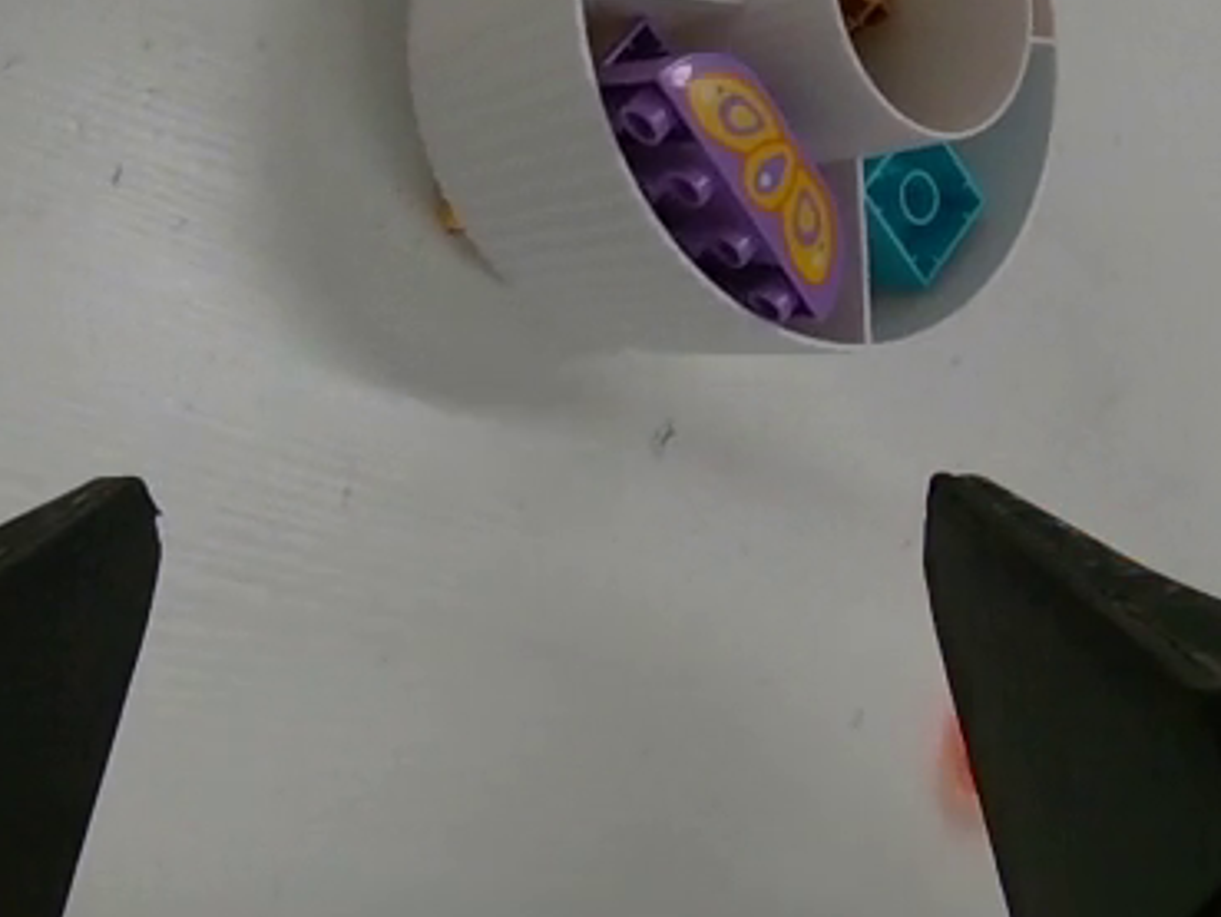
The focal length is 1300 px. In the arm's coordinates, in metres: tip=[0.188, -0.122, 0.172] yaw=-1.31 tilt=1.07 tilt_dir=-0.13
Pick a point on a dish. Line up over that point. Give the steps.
Dish: at (507, 48)
Where the gripper would land: (134, 477)
Gap right in the image: about 0.053 m
Gap up in the image: about 0.085 m
Image right, in the arm's axes = (cos(yaw), sin(yaw)) = (cos(-1.31), sin(-1.31)) = (0.258, -0.966)
Image up, in the arm's axes = (-sin(yaw), cos(yaw)) = (0.966, 0.258)
Move = gap right * image right + gap up * image up = 0.053 * (0.258, -0.966) + 0.085 * (0.966, 0.258) = (0.096, -0.029) m
New position = tip + move = (0.188, -0.122) + (0.096, -0.029) = (0.284, -0.151) m
Length of the move = sqrt(0.096^2 + (-0.029)^2) = 0.100 m
Lined up before the move (within 0.02 m)? 0.100 >= 0.02, so no
